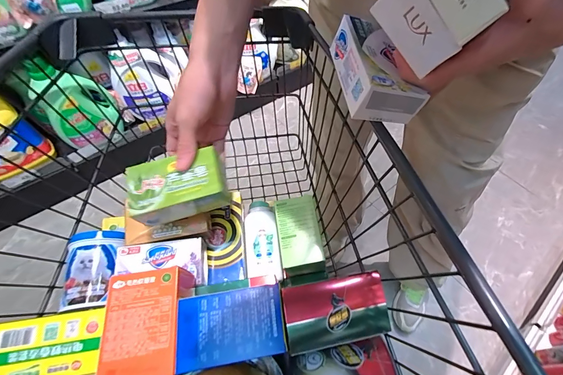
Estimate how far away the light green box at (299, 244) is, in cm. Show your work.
Endpoints: (290, 198), (302, 282)
Actual size ≈ 12.3 cm
Apparent size = √((302 − 290)² + (282 − 198)²) = 85 px
Focal length ≈ 280 px
Depth = focal length × actual size ÷ apparent size = 280 × 12.3 ÷ 85 = 40.5 cm
